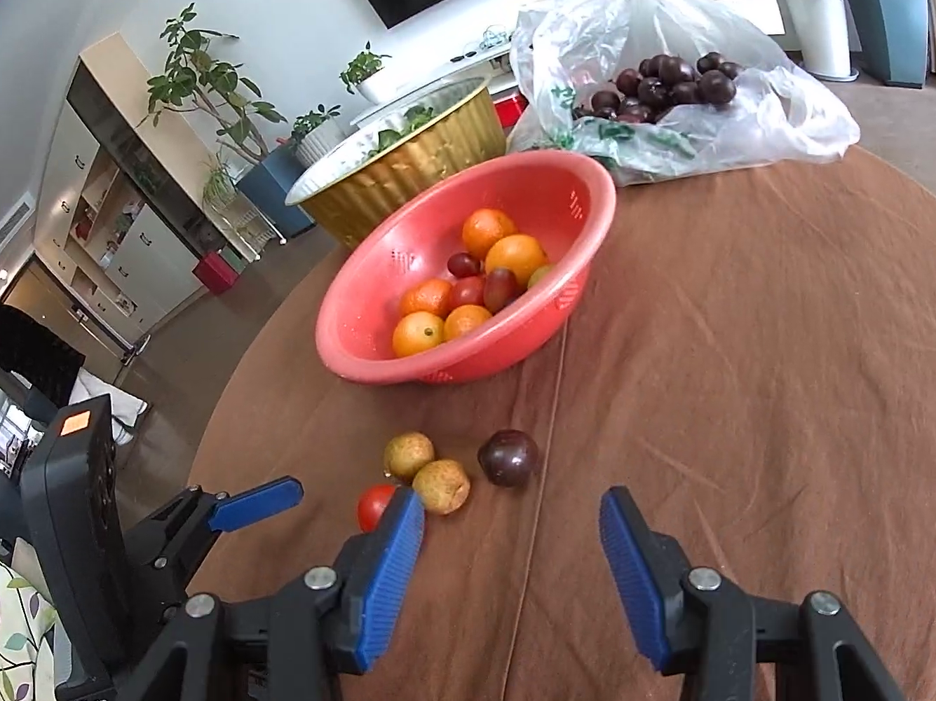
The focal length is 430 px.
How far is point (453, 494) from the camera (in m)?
0.187
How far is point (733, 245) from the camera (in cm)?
21.8
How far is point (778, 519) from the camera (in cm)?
13.3
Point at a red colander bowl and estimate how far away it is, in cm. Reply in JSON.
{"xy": [559, 197], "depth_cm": 25.6}
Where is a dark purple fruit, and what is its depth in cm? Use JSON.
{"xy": [508, 459], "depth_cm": 17.8}
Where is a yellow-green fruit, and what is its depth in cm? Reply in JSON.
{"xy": [407, 453], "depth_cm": 20.5}
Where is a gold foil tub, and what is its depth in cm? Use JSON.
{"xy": [349, 194], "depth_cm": 31.6}
